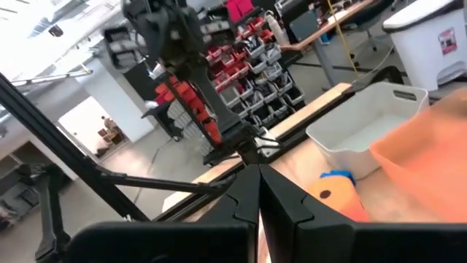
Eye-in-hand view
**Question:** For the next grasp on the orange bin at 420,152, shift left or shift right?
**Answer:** right

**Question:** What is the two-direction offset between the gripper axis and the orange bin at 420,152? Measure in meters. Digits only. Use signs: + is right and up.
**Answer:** 0.31, -0.12

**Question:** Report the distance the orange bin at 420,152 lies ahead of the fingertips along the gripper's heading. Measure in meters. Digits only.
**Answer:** 0.27

